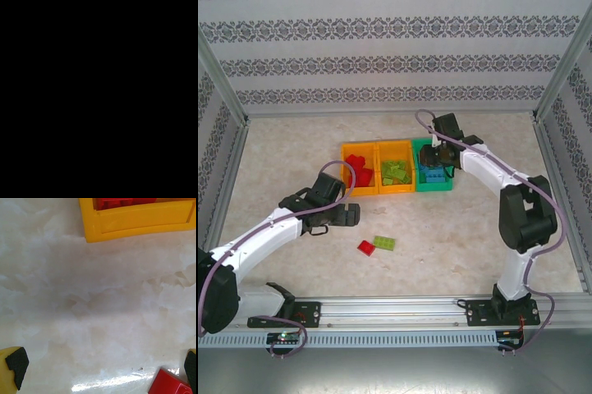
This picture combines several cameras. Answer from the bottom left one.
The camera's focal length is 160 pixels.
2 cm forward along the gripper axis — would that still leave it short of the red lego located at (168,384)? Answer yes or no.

Yes.

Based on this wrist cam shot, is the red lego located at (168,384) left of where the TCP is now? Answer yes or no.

No.

